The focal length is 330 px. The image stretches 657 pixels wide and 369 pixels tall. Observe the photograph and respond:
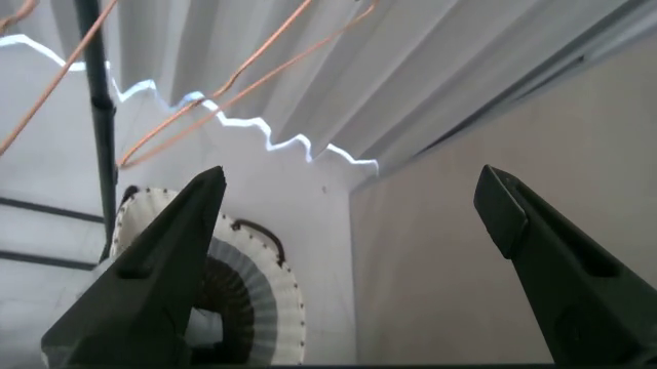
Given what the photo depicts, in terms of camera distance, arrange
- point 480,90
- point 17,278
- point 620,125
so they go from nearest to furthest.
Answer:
point 620,125 < point 17,278 < point 480,90

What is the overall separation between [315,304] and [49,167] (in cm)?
98.7

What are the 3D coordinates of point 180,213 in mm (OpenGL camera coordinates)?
(-67, -14, -151)

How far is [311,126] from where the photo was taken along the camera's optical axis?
1.413 m

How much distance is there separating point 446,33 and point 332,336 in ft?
3.582

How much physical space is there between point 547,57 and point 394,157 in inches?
27.43

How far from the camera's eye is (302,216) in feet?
4.535

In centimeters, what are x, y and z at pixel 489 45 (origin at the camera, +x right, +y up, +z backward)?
(49.6, 42.3, -100.7)

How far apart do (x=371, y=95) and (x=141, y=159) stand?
837 millimetres

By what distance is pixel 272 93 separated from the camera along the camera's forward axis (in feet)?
4.200

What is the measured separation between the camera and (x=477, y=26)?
0.955 meters

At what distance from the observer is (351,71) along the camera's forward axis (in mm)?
1123

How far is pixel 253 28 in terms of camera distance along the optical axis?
1.019 metres

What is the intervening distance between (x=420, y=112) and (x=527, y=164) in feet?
1.551

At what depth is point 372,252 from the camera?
4.377 feet

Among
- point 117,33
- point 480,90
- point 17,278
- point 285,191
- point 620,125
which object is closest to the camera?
point 620,125

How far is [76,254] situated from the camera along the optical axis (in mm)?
959

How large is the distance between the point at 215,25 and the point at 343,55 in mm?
407

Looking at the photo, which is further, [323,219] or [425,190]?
[323,219]

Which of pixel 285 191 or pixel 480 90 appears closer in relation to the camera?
pixel 480 90

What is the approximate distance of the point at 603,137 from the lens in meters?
0.775

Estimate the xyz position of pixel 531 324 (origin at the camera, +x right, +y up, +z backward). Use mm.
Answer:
(489, -337, -786)

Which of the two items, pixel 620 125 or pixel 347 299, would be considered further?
pixel 347 299
